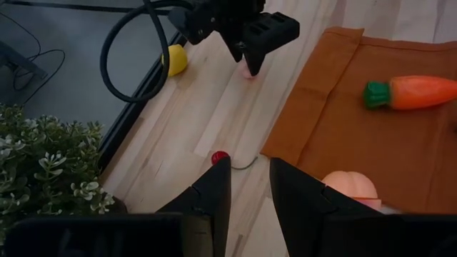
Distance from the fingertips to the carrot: 243 millimeters.
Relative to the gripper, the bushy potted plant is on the left.
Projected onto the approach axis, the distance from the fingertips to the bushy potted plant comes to 81 millimeters.
